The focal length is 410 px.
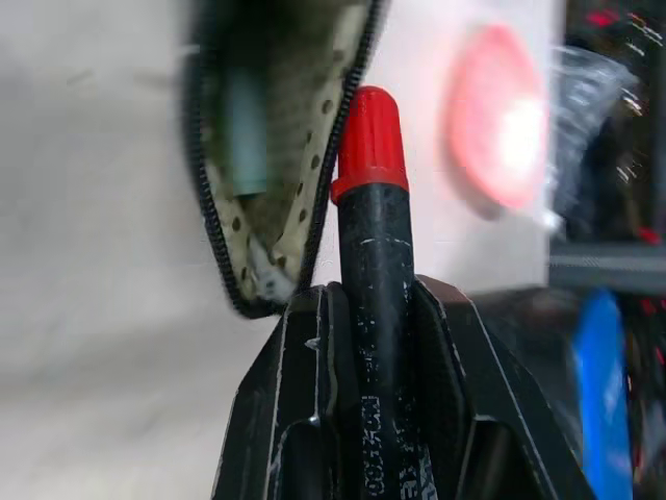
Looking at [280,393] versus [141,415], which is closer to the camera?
[280,393]

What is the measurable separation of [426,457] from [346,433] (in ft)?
0.051

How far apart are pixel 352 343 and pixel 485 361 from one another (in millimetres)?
26

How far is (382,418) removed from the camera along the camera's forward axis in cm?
7.6

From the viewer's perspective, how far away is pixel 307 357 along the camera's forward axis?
0.068 metres

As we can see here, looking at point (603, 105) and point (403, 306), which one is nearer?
point (403, 306)

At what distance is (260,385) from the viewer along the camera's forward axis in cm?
6.4

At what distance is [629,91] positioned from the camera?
83.8 centimetres

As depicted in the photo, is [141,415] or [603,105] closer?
[141,415]

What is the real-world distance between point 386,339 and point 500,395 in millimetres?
25

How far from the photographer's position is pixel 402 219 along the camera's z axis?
0.307 feet

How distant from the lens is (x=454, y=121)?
355 millimetres

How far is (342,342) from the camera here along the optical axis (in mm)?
80

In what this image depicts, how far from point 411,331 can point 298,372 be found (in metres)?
0.030

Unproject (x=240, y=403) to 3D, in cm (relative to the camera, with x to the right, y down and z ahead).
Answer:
(-1.4, 2.4, 6.3)

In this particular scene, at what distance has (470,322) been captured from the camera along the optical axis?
0.243ft

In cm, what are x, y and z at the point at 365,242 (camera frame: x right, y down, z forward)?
(0.8, -0.2, 9.0)
